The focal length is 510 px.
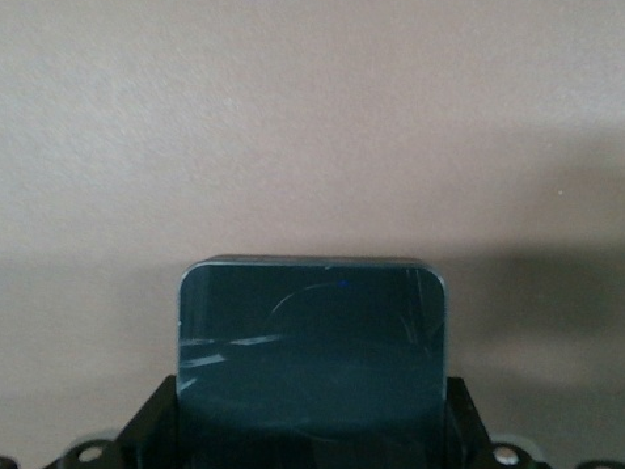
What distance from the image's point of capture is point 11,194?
6.95 inches

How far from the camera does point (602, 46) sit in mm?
163

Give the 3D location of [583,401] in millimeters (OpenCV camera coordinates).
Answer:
(95, 59, 172)

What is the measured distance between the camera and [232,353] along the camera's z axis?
0.451 ft

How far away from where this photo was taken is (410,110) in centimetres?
16.8

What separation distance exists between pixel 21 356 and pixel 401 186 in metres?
0.14

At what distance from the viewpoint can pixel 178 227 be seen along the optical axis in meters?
0.17

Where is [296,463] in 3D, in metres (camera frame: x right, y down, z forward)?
(-0.004, 0.061, 0.138)

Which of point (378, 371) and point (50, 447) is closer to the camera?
point (378, 371)

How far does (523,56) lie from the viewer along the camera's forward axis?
16.5 centimetres

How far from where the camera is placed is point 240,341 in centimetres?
13.7

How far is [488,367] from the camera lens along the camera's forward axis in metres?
0.17

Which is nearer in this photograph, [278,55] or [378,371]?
[378,371]

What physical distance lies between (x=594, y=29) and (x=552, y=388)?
0.410ft

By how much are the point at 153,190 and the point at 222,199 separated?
0.02 metres

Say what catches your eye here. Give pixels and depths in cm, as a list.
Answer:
- phone (312,383): 13.7 cm

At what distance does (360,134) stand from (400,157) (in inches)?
0.61
